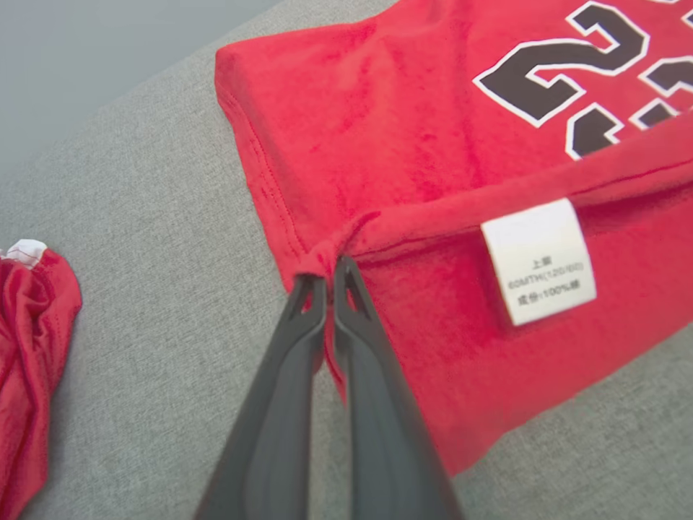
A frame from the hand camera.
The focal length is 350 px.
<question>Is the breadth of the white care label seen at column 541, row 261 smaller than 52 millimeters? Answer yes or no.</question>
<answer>yes</answer>
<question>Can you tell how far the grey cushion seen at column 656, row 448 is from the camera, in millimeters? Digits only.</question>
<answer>113</answer>
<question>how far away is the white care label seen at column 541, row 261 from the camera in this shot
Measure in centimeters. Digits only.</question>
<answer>10.6</answer>
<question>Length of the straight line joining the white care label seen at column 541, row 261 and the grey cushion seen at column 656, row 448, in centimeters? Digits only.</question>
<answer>8.0</answer>
